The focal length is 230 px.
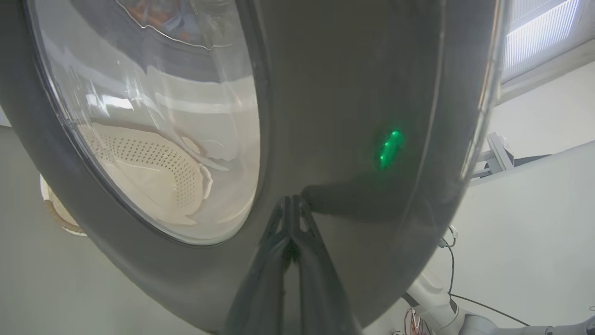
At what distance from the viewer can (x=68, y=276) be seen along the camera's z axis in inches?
16.09

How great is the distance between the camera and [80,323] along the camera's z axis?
1.265 ft

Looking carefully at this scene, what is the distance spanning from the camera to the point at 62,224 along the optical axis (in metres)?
0.444

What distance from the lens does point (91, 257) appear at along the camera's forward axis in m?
0.451

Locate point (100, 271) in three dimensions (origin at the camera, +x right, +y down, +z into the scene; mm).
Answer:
(-402, 225, 448)

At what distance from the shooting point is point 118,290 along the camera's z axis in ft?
1.479

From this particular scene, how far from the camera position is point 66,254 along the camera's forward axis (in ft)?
1.391

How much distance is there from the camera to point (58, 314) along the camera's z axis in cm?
37.2

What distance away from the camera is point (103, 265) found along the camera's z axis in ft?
1.506

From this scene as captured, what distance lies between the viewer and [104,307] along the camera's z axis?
0.422 m
